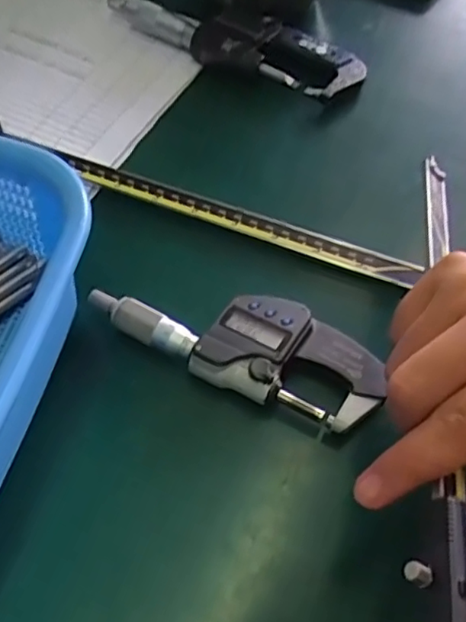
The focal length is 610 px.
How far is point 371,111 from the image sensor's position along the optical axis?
426 mm

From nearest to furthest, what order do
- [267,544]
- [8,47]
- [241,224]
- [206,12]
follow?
1. [267,544]
2. [241,224]
3. [8,47]
4. [206,12]

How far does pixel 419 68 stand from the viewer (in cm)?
44.7

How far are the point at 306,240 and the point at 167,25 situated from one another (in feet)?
0.63

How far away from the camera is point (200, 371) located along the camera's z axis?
0.986 ft

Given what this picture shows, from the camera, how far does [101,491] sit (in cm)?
27.9

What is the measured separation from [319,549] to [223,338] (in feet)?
0.36

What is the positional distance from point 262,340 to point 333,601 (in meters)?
0.13

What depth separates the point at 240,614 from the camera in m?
0.25

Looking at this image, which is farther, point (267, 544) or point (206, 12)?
point (206, 12)

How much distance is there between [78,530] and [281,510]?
0.315ft

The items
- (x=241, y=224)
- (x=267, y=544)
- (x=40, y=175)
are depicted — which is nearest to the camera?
(x=267, y=544)

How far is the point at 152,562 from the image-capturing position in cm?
26.2

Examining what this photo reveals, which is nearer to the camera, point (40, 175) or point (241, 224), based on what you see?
point (40, 175)

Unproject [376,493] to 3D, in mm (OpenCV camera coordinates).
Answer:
(50, 64, 206)

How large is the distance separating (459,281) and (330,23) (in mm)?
336

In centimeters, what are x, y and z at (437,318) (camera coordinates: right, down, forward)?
(7.4, 0.4, 22.4)

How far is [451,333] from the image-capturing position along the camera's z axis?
210mm

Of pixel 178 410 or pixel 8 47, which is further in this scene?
pixel 8 47

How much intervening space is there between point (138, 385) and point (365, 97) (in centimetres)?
25.5

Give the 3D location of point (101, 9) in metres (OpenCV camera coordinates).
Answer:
(-0.092, -0.204, 0.460)

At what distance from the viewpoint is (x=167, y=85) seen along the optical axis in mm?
444

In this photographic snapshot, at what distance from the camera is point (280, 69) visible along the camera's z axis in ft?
1.40
